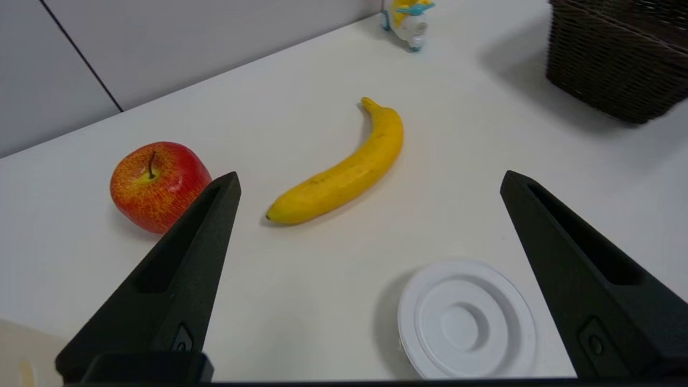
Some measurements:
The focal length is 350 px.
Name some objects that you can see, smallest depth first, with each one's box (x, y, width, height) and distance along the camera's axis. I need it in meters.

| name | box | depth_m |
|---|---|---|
| white round lid | [398, 259, 138, 120] | 0.277 |
| red apple | [110, 142, 101, 91] | 0.286 |
| yellow banana | [266, 97, 137, 127] | 0.325 |
| dark brown wicker basket | [547, 0, 141, 124] | 0.360 |

